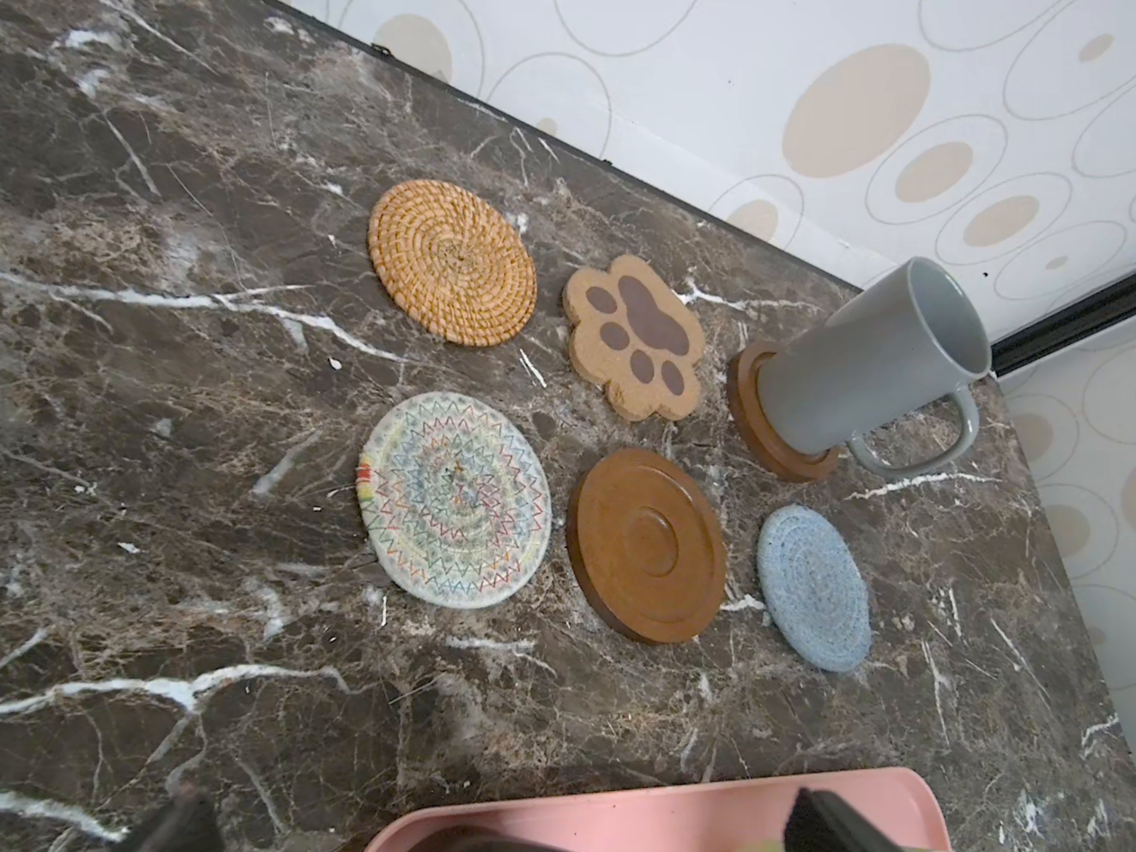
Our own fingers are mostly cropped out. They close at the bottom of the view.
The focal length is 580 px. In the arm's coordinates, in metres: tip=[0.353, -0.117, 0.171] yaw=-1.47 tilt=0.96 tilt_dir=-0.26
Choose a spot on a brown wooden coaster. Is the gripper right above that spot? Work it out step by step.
Brown wooden coaster: at (646, 535)
Where the gripper would land: (312, 798)
Offset right in the image ≈ 0.174 m
Offset up in the image ≈ 0.126 m
Image right, in the arm's axes = (cos(yaw), sin(yaw)) = (cos(-1.47), sin(-1.47)) = (0.101, -0.995)
Image up, in the arm's axes = (-sin(yaw), cos(yaw)) = (0.995, 0.101)
Move = offset right · image right + offset up · image up = 0.174 · (0.101, -0.995) + 0.126 · (0.995, 0.101) = (0.143, -0.160) m
New position = tip + move = (0.353, -0.117) + (0.143, -0.160) = (0.496, -0.277) m
Length of the move = √(0.143² + (-0.160)²) = 0.215 m
Lined up (within 0.02 m)? 0.215 ≥ 0.02, so no
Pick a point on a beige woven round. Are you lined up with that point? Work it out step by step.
Beige woven round: at (446, 250)
Where the gripper would land: (312, 798)
Offset right in the image ≈ 0.041 m
Offset up in the image ≈ 0.271 m
Image right, in the arm's axes = (cos(yaw), sin(yaw)) = (cos(-1.47), sin(-1.47)) = (0.101, -0.995)
Image up, in the arm's axes = (-sin(yaw), cos(yaw)) = (0.995, 0.101)
Move = offset right · image right + offset up · image up = 0.041 · (0.101, -0.995) + 0.271 · (0.995, 0.101) = (0.274, -0.013) m
New position = tip + move = (0.353, -0.117) + (0.274, -0.013) = (0.627, -0.130) m
Length of the move = √(0.274² + (-0.013)²) = 0.274 m
Lined up (within 0.02 m)? 0.274 ≥ 0.02, so no
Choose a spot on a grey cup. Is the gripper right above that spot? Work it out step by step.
Grey cup: at (903, 350)
Where the gripper would land: (312, 798)
Offset right in the image ≈ 0.294 m
Offset up in the image ≈ 0.221 m
Image right, in the arm's axes = (cos(yaw), sin(yaw)) = (cos(-1.47), sin(-1.47)) = (0.101, -0.995)
Image up, in the arm's axes = (-sin(yaw), cos(yaw)) = (0.995, 0.101)
Move = offset right · image right + offset up · image up = 0.294 · (0.101, -0.995) + 0.221 · (0.995, 0.101) = (0.250, -0.270) m
New position = tip + move = (0.353, -0.117) + (0.250, -0.270) = (0.603, -0.387) m
Length of the move = √(0.250² + (-0.270)²) = 0.368 m
Lined up (within 0.02 m)? 0.368 ≥ 0.02, so no
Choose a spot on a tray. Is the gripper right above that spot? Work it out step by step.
Tray: at (663, 832)
Where the gripper would land: (312, 798)
Offset right in the image ≈ 0.172 m
Offset up in the image ≈ -0.018 m
Image right, in the arm's axes = (cos(yaw), sin(yaw)) = (cos(-1.47), sin(-1.47)) = (0.101, -0.995)
Image up, in the arm's axes = (-sin(yaw), cos(yaw)) = (0.995, 0.101)
Move = offset right · image right + offset up · image up = 0.172 · (0.101, -0.995) + (-0.018) · (0.995, 0.101) = (-0.001, -0.173) m
New position = tip + move = (0.353, -0.117) + (-0.001, -0.173) = (0.352, -0.290) m
Length of the move = √((-0.001)² + (-0.173)²) = 0.173 m
Lined up (within 0.02 m)? 0.173 ≥ 0.02, so no
